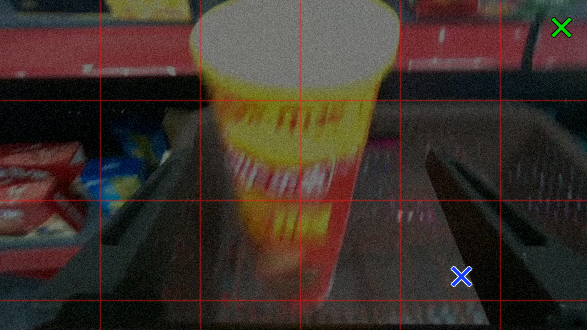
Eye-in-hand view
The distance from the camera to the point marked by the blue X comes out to 10.1 inches.
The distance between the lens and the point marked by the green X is 9.9 inches.
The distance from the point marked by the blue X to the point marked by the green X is 9.0 inches.
